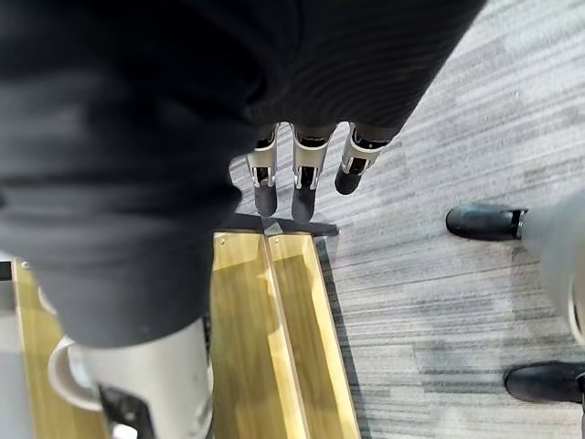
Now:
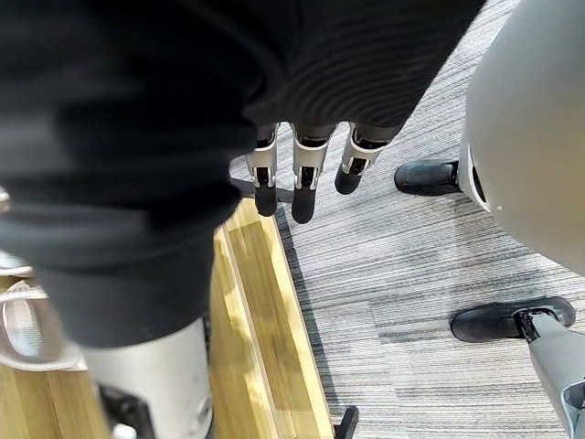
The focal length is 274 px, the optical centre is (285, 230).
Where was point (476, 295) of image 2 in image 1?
[535, 351]
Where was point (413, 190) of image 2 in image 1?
[466, 234]
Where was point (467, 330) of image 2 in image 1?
[524, 389]
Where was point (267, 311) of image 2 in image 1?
[305, 347]
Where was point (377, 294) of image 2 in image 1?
[422, 339]
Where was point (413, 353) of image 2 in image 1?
[460, 406]
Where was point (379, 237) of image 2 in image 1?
[427, 279]
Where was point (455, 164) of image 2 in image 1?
[516, 213]
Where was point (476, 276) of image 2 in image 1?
[536, 330]
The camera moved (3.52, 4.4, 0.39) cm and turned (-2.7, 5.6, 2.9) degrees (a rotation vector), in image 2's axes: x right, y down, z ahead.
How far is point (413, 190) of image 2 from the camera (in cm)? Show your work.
In image 1: (466, 234)
Lens distortion: small
With the camera's turn undone = (466, 234) rotated by (2.7, -5.6, -2.9) degrees = (430, 213)
Parallax in y = 213 − 190 = 23 px
Pixels from centre = 213 − 230 = -17 px
Depth = (focal length × move down − pixels from centre × move ahead) ÷ parallax = (274 × 4.4 − (-17) × 0.39) ÷ 23 = (1205.6 − (-6.63)) ÷ 23 = 1212.23 ÷ 23 = 52.7 cm
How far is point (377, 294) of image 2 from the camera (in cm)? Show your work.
In image 1: (422, 339)
Lens distortion: small
With the camera's turn undone = (422, 339) rotated by (2.7, -5.6, -2.9) degrees = (393, 314)
Parallax in y = 314 − 294 = 20 px
Pixels from centre = 314 − 230 = 84 px
Depth = (focal length × move down − pixels from centre × move ahead) ÷ parallax = (274 × 4.4 − 84 × 0.39) ÷ 20 = (1205.6 − 32.76) ÷ 20 = 1172.84 ÷ 20 = 58.6 cm
